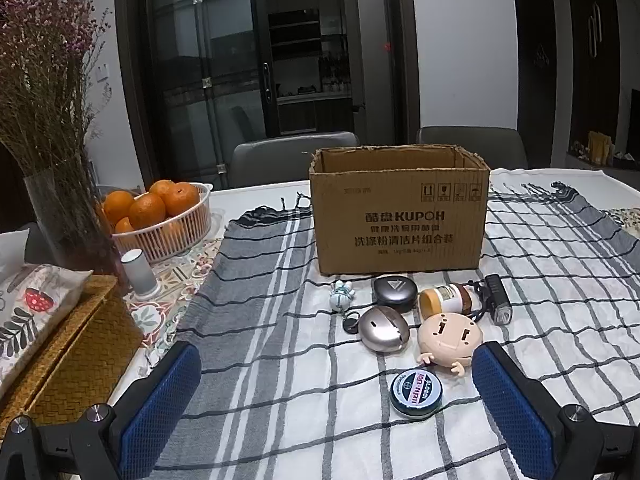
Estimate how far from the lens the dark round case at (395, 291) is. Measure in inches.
about 15.1 in
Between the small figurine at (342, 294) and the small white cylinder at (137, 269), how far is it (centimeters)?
about 30.7 cm
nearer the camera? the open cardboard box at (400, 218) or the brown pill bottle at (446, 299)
the brown pill bottle
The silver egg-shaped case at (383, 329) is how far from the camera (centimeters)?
about 33.0 cm
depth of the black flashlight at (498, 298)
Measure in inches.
about 13.8 in
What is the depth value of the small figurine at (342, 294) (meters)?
about 0.390 m
